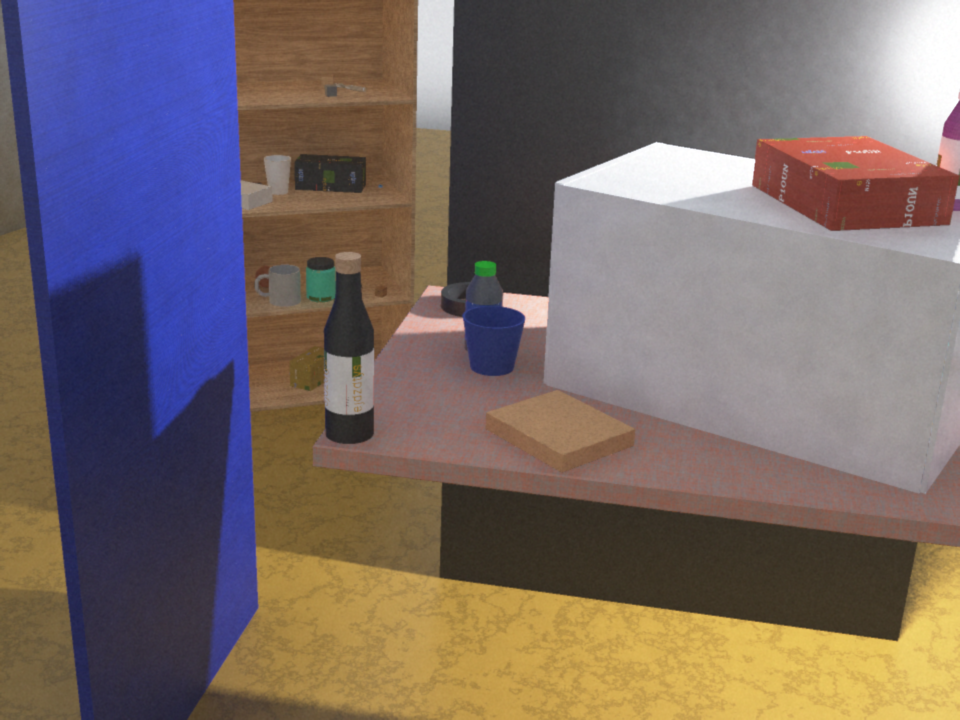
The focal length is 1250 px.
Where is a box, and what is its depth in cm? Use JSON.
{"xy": [854, 183], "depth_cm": 142.8}
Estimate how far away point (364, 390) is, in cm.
150.5
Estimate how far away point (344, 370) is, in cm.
148.6
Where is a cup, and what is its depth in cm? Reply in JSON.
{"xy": [493, 338], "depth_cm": 169.7}
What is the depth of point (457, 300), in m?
1.935
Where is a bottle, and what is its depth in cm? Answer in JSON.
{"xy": [349, 358], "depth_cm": 148.1}
